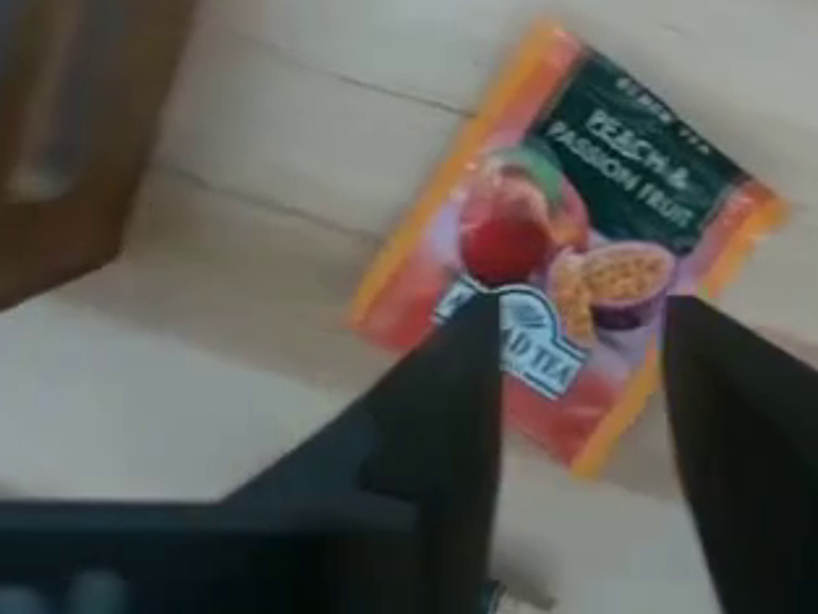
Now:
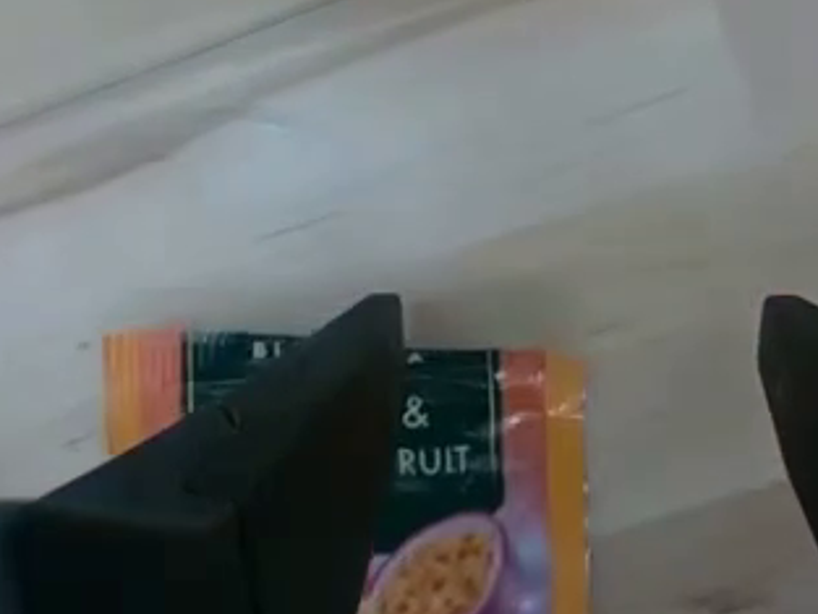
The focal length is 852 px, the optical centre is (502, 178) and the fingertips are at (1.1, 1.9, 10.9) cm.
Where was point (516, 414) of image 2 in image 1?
[726, 219]
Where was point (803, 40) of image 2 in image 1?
out of view
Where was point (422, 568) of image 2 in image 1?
[622, 259]
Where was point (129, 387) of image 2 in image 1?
[536, 56]
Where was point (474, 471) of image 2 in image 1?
[685, 230]
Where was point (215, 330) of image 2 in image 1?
[608, 58]
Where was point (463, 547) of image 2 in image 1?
[652, 264]
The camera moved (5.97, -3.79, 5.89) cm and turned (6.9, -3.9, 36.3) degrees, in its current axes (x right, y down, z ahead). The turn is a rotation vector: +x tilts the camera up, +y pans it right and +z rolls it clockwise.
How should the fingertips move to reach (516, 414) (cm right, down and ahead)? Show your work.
Match in image 1: (726, 219)
Lens distortion: small
With the camera's turn undone = (726, 219) rotated by (-6.9, 3.9, -36.3) degrees = (798, 155)
Disparity in x = 798 - 516 = 282 px
Pixels from centre = 798 - 502 = 296 px
Depth = (focal length × move right - pixels from centre × move ahead) / disparity = (852 × 5.97 - 296 × 5.89) / 282 = (5086.44 - 1743.44) / 282 = 3343 / 282 = 11.9 cm
Right of the camera = (x - centre x) × depth / focal length = (516 - 502) × 11.9 / 852 = 0.2 cm
Down from the camera = (y - centre y) × depth / focal length = (414 - 178) × 11.9 / 852 = 3.3 cm
Offset = (right, down, depth) - fingertips = (0.2, 3.3, 11.9) - (1.1, 1.9, 10.9) = (-0.9, 1.4, 1.0) cm
Between the fingers? maybe
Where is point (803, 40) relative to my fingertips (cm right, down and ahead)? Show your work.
Match in image 1: out of view, so can't triangulate
Depth ≈ 12.1 cm
Right of the camera = (x - centre x) × depth / focal length = (803 - 502) × 12.1 / 852 = 4.3 cm
Down from the camera = (y - centre y) × depth / focal length = (40 - 178) × 12.1 / 852 = -2.0 cm
Offset = (right, down, depth) - fingertips = (4.3, -2.0, 12.1) - (1.1, 1.9, 10.9) = (3.2, -3.9, 1.2) cm
Between the fingers? no
